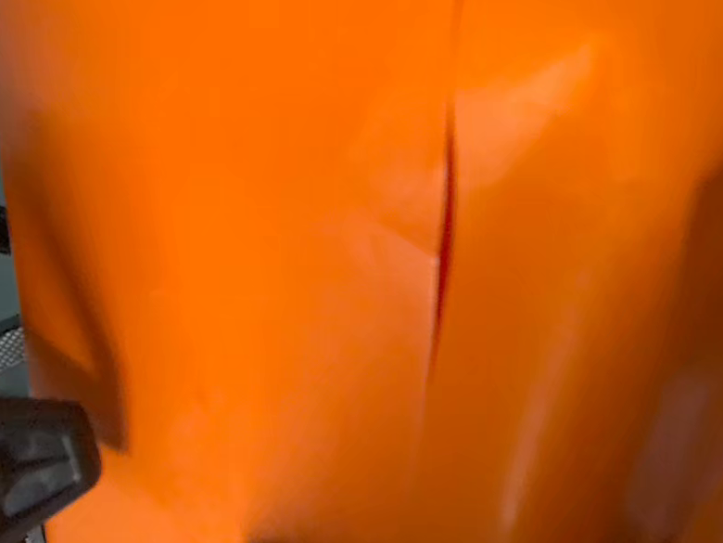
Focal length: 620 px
1. What's the camera depth reading for point <367, 446> in millimeters?
74 mm.
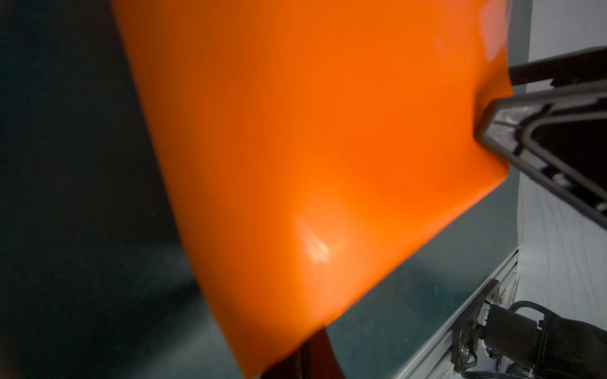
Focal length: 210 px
2. What's the camera depth reading for point <177, 324> in millimeters?
92 mm.
